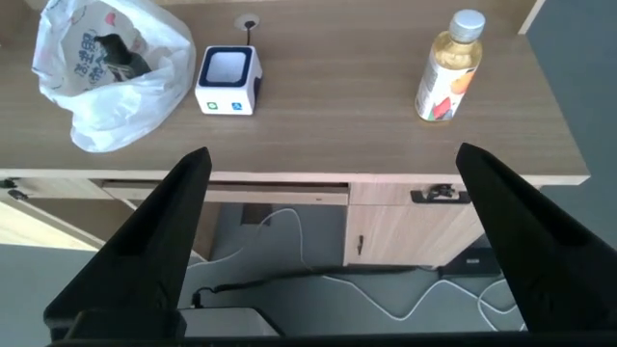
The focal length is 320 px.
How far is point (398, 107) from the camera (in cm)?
56.9
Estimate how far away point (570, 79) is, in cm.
159.2
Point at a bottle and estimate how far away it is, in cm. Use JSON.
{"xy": [448, 66], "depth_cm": 43.9}
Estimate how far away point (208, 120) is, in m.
0.577
